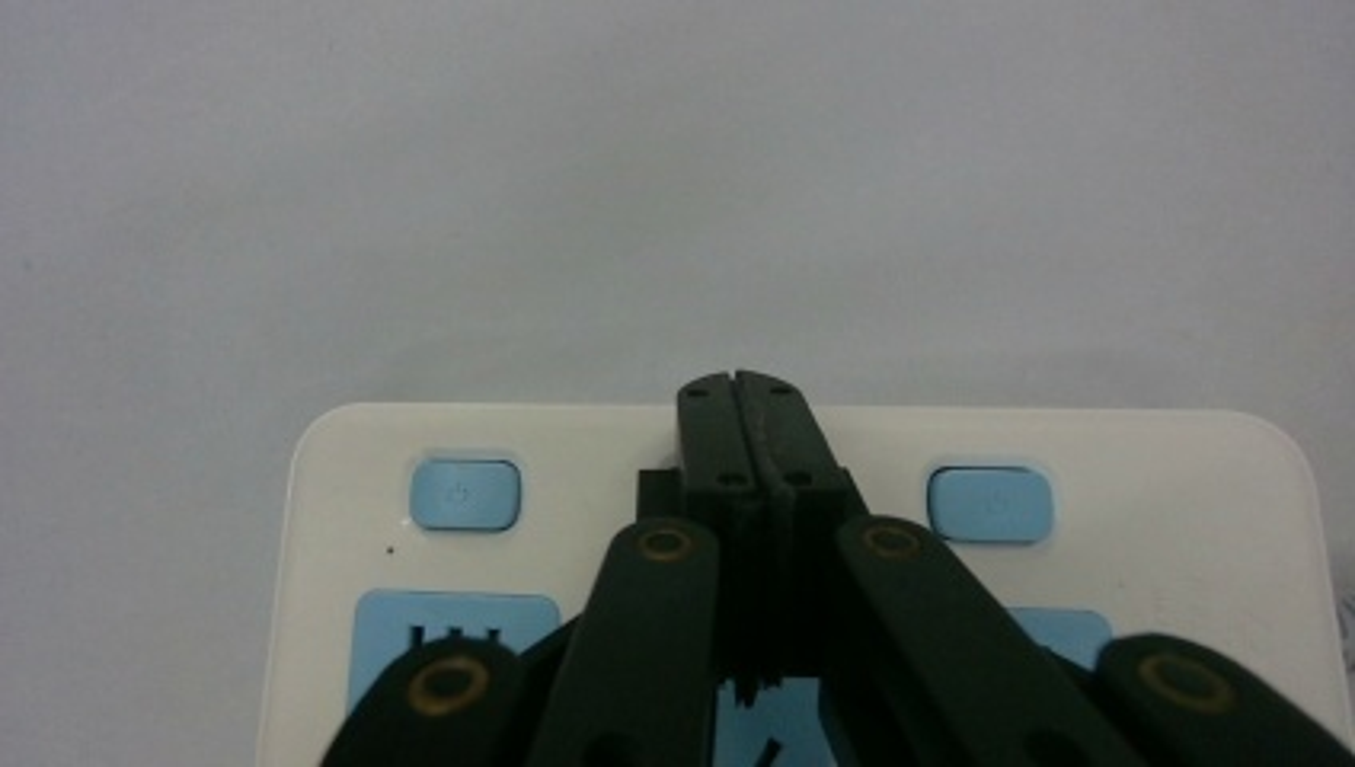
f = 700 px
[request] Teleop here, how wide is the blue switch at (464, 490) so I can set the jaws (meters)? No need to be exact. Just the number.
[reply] 0.01
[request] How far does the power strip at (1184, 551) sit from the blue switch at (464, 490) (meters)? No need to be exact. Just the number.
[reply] 0.12
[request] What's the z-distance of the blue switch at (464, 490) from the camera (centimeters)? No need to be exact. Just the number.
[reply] 11
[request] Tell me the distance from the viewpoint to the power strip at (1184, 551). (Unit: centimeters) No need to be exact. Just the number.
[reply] 11
